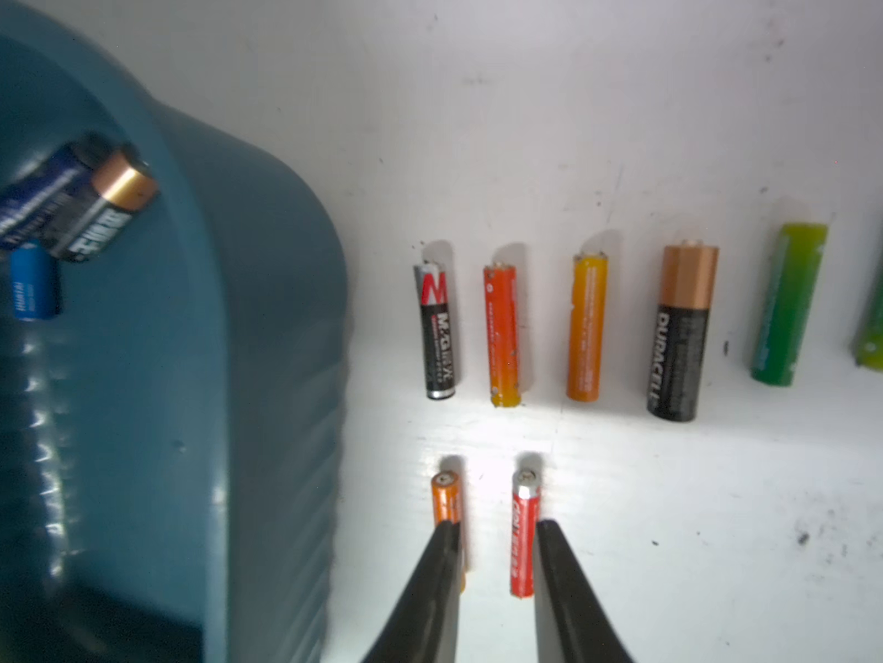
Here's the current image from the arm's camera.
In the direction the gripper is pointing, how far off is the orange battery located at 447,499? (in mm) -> 29 millimetres
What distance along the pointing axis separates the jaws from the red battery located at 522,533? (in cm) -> 2 centimetres
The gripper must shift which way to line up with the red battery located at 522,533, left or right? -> right
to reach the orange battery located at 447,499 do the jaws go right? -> no
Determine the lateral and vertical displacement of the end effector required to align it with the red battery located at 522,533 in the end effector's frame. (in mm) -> right 12 millimetres / down 28 millimetres
